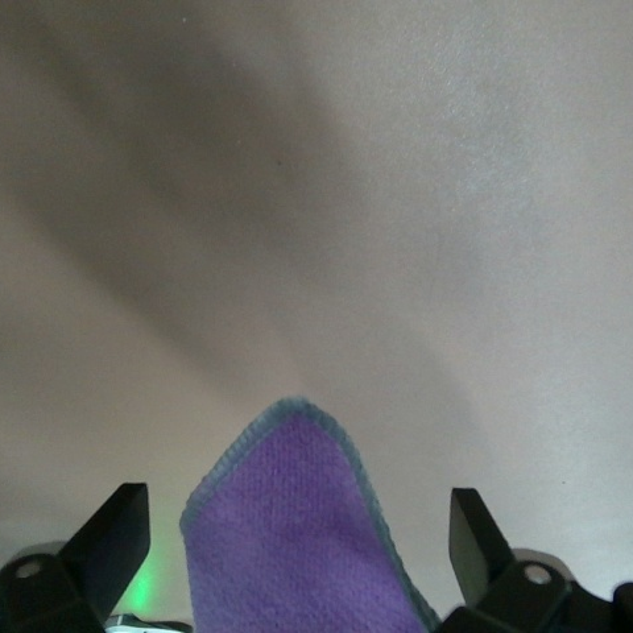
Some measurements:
Q1. How long is a straight line from the fingertips to the towel at pixel (292,550) in inches? Reply in plain English.
A1. The gap from the gripper tips to the towel at pixel (292,550) is around 0.6 inches.

